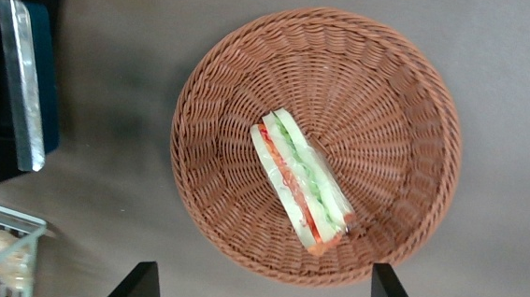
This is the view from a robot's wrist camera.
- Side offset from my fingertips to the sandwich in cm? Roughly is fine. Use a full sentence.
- Seen from the wrist camera, the sandwich is offset from the fingertips by 2 centimeters right.
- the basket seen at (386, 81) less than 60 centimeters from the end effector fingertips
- Yes
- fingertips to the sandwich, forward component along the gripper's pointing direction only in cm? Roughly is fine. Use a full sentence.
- Along the gripper's pointing direction, the sandwich lies ahead of the fingertips by 17 centimeters.
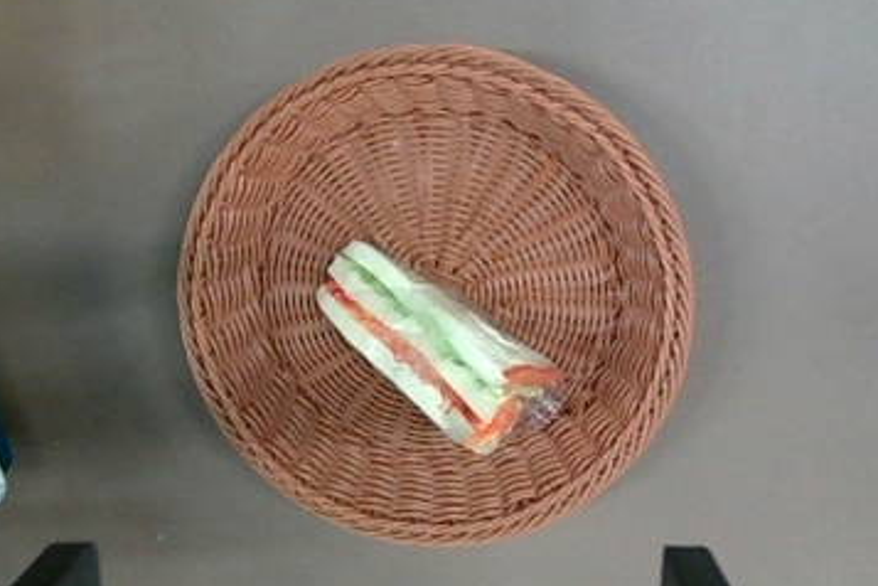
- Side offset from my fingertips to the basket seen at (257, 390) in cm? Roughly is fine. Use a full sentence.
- Seen from the wrist camera, the basket is offset from the fingertips by 11 centimeters left.
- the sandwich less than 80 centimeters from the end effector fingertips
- Yes
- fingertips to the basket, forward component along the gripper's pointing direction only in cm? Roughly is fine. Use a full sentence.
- Along the gripper's pointing direction, the basket lies ahead of the fingertips by 41 centimeters.
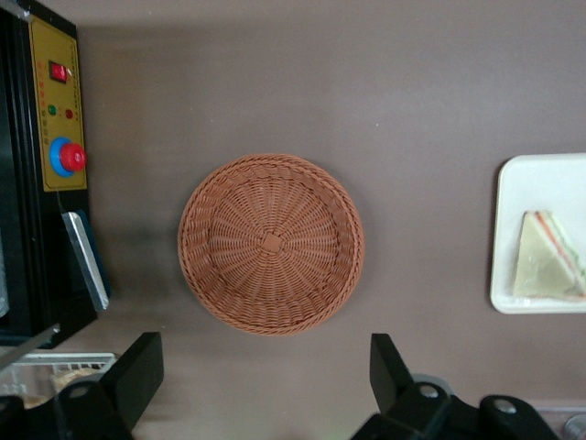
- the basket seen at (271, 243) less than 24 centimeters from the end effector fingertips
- No
